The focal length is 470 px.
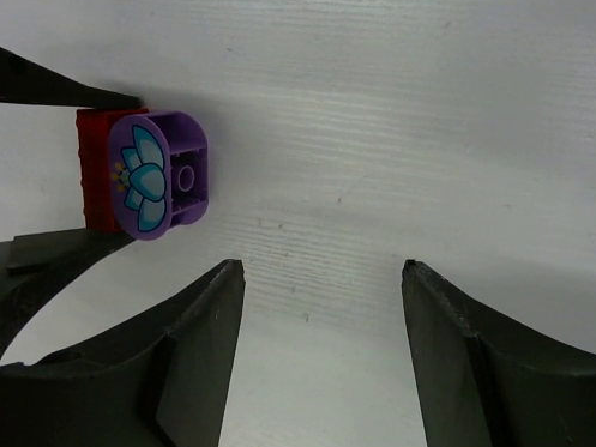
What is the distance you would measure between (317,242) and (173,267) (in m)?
0.095

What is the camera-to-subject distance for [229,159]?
0.801ft

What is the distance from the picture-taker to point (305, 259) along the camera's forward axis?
0.242m

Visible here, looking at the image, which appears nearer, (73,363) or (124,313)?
(73,363)

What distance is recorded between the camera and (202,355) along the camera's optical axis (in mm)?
104

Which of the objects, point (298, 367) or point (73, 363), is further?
point (298, 367)

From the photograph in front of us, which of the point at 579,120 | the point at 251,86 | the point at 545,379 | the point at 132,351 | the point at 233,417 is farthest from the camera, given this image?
the point at 233,417

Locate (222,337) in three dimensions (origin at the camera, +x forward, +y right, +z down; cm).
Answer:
(12.2, -1.9, 2.9)

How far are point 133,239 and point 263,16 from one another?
0.134 m

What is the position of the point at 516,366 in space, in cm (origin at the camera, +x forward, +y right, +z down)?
(6.4, 3.0, 2.0)

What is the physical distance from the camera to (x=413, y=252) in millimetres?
217

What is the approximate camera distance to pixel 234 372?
0.283 meters

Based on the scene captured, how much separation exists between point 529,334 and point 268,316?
7.46 inches

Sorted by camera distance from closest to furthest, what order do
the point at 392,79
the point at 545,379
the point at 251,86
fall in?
the point at 545,379
the point at 392,79
the point at 251,86

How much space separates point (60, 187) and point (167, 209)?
113 millimetres

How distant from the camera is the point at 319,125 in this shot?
0.716ft

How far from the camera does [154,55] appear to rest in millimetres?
246

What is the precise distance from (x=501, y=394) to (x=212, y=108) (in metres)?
0.207

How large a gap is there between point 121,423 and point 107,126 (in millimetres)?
197

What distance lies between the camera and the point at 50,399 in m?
0.050

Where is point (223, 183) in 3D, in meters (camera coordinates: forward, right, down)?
(0.250, -0.039, -0.021)

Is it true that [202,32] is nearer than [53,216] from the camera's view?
Yes

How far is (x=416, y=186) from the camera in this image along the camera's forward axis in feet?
0.680
